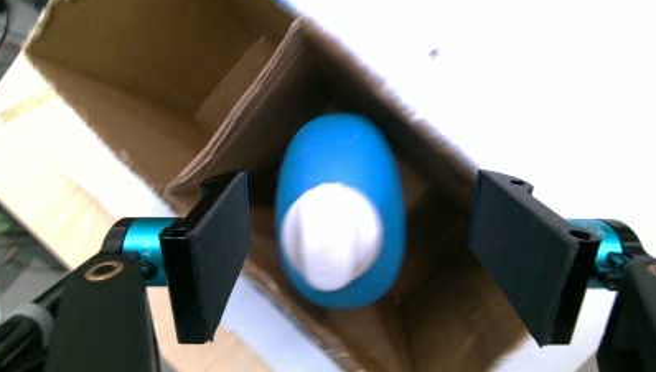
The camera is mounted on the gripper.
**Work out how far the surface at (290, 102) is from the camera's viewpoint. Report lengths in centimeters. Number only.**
19.8

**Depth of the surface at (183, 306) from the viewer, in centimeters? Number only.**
7.5

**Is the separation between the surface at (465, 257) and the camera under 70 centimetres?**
yes

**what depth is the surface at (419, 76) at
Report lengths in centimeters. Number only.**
30.5

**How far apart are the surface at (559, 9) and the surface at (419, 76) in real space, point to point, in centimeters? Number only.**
12.3

